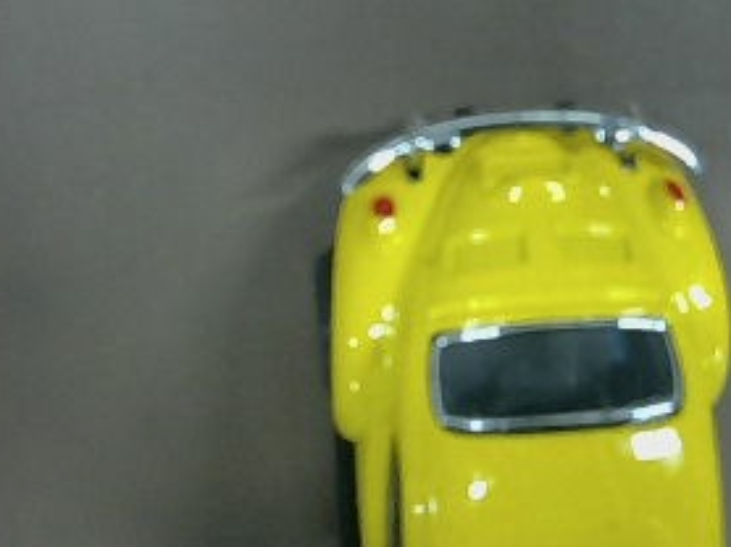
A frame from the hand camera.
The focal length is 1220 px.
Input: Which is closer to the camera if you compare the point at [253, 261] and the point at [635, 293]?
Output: The point at [635, 293].
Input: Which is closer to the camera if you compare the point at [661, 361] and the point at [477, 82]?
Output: The point at [661, 361].
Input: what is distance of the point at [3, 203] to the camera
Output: About 14.9 centimetres.
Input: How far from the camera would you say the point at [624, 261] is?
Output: About 13.2 centimetres.
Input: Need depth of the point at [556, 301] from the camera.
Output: About 13.0 centimetres.
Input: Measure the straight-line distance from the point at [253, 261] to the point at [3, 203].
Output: About 3.1 centimetres.
